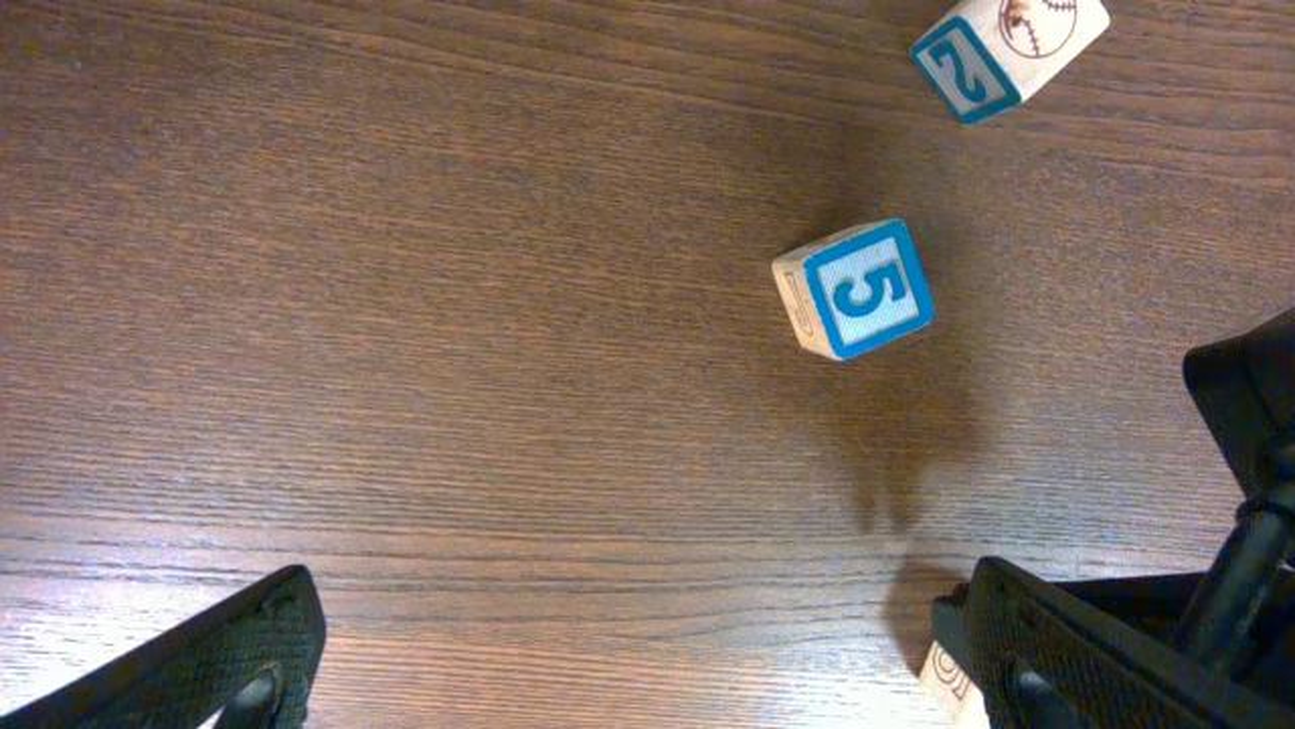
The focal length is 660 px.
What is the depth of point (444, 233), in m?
0.195
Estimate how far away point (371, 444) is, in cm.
20.1
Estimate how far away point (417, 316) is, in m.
0.197
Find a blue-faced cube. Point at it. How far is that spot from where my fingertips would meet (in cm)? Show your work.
Where the fingertips would meet: at (642, 599), depth ≈ 9.5 cm
Blue-faced cube: at (852, 282), depth ≈ 17.5 cm
Forward = object depth - fingertip depth = 17.5 - 9.5 = 8.0 cm
Right of the fingertips ≈ 5.5 cm
Down from the fingertips ≈ -5.6 cm
Straight-line distance = sqrt(forward^2 + right^2 + down^2) = sqrt(8.0^2 + 5.5^2 + (-5.6)^2) = 11.2 cm
